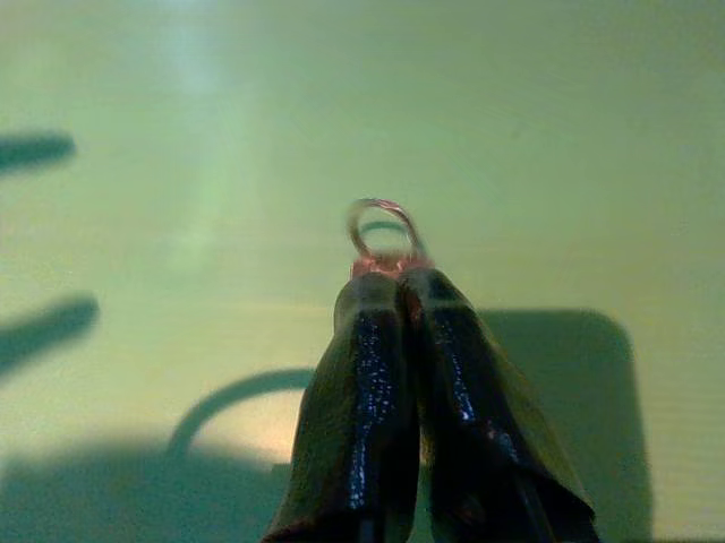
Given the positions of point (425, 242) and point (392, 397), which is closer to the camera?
point (392, 397)

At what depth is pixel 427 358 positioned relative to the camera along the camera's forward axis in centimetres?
7.0

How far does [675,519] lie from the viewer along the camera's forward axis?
4.05 inches

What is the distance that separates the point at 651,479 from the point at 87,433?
0.146 meters

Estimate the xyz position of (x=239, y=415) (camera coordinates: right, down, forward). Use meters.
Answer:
(-0.035, 0.041, 0.126)

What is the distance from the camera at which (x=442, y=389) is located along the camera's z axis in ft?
0.210

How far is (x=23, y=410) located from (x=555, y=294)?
157 mm

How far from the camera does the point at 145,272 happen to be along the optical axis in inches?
5.93

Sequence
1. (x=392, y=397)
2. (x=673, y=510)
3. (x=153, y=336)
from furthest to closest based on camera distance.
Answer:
(x=153, y=336), (x=673, y=510), (x=392, y=397)

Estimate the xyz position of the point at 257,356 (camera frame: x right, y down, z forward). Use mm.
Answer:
(-31, 26, 133)

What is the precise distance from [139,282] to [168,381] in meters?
0.037

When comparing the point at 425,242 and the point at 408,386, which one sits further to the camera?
the point at 425,242

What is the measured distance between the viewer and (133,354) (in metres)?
0.137

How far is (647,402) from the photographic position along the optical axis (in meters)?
0.115

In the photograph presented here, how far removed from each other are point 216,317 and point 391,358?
0.089m

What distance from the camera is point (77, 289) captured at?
0.489 feet

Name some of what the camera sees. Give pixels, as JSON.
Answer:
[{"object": "metal ring", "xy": [382, 230]}]

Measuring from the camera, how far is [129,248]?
0.156 m
